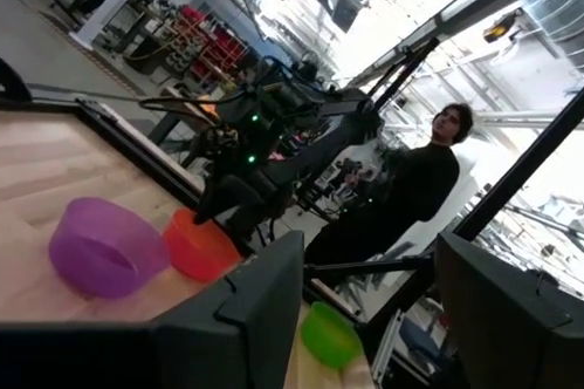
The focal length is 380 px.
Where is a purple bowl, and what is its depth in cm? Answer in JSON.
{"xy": [130, 251], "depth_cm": 44.6}
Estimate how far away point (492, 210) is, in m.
0.795
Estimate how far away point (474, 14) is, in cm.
254.6
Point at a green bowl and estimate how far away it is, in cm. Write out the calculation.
Location: (330, 338)
Endpoints: (308, 315), (352, 359)
Apparent size = sqrt((352 - 308)**2 + (359 - 315)**2) = 62 px
Real size ~ 10.6 cm
Depth = focal length * real size / apparent size = 380 * 10.6 / 62 = 65.0 cm
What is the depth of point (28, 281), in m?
0.329
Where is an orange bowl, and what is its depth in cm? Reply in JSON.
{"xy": [205, 257], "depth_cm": 53.3}
